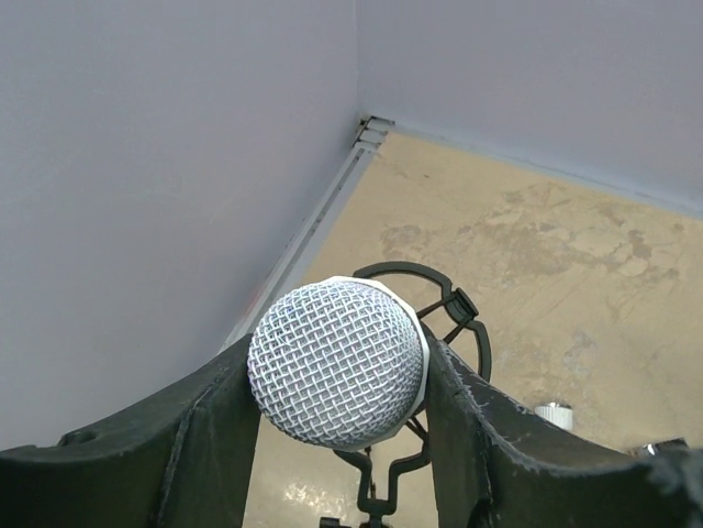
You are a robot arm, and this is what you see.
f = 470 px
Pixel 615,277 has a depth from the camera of 23.3 inches.
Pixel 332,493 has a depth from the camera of 18.7 inches.
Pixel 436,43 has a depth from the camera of 25.2 inches.
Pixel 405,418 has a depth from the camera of 4.6 inches.
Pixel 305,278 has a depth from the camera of 24.3 inches.
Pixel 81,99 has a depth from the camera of 13.0 inches.
